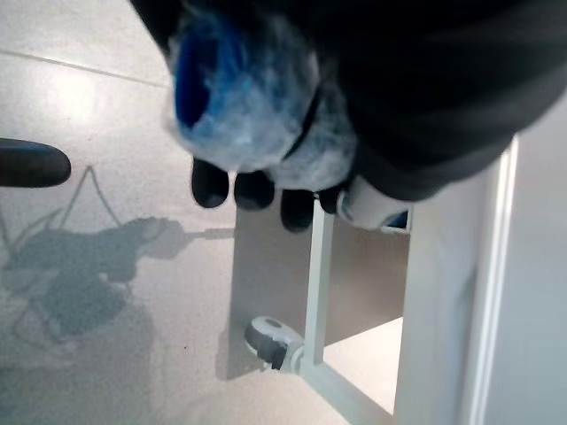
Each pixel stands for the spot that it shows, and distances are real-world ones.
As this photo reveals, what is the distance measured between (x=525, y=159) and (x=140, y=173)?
544 mm

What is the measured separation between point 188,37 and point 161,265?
0.538 m

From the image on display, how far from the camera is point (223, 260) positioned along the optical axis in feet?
2.039

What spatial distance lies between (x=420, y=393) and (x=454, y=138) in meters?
0.293

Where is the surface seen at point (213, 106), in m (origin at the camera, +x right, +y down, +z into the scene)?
(-0.020, -0.032, 0.074)

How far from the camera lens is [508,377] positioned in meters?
0.221

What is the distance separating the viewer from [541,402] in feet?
0.682

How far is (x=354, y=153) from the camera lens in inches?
3.65

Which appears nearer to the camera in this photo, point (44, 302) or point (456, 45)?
point (456, 45)

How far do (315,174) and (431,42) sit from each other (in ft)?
0.177

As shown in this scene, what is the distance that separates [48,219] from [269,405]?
0.670 metres

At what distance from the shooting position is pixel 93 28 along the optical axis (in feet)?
1.480

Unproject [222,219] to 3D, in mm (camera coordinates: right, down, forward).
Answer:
(-145, -20, 608)

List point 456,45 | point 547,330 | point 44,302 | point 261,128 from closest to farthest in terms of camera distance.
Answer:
point 456,45 → point 261,128 → point 547,330 → point 44,302

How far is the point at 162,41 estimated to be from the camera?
0.082 meters

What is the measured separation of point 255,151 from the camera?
83mm

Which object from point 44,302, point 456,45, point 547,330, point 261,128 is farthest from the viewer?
point 44,302

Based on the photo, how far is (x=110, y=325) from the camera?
508 mm

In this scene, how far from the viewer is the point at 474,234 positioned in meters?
0.235

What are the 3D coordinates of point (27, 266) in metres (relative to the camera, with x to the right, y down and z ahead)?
(-0.408, 0.061, 0.433)

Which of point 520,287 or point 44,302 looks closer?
point 520,287

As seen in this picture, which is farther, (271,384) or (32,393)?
(271,384)

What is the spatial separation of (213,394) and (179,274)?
30.5 cm
